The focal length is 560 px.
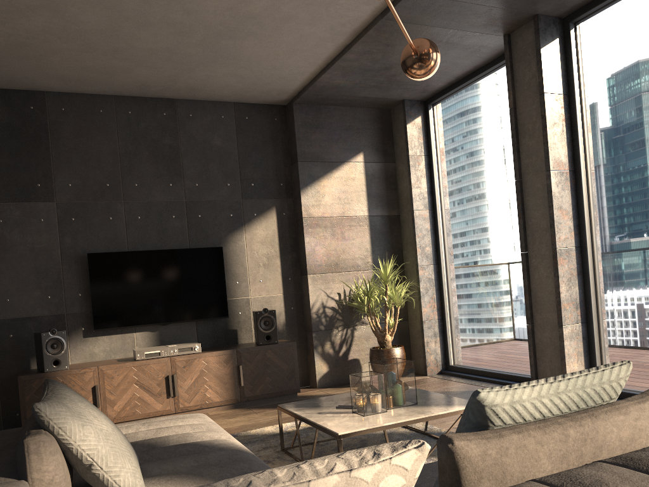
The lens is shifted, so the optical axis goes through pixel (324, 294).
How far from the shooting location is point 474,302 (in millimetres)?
5720

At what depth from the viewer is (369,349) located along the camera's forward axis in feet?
20.3

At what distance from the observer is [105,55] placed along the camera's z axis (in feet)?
14.7

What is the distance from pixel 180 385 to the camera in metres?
5.02

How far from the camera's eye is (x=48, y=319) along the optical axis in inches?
200

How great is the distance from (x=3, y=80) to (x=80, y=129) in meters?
0.70

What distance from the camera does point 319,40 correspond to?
4544mm

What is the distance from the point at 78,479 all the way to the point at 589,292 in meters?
3.81

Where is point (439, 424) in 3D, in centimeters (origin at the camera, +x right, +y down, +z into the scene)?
(83, 93, 403)

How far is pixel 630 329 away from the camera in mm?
4126

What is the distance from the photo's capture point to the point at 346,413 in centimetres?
321

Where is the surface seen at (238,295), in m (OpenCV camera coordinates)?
(-0.89, 0.01, 5.79)

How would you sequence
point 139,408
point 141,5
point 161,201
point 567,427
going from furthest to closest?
point 161,201 → point 139,408 → point 141,5 → point 567,427

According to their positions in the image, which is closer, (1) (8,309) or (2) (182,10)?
(2) (182,10)

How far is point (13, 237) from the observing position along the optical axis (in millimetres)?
4973

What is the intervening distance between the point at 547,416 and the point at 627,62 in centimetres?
360

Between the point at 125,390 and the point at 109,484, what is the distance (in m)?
3.15

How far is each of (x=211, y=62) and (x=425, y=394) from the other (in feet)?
10.9

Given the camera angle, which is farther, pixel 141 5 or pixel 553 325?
pixel 553 325

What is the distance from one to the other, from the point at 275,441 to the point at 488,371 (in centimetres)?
260

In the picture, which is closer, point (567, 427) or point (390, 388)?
point (567, 427)

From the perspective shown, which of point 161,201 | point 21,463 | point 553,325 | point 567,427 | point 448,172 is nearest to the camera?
point 567,427

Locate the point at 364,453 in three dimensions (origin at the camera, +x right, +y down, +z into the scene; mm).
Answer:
(79, 309, 1093)
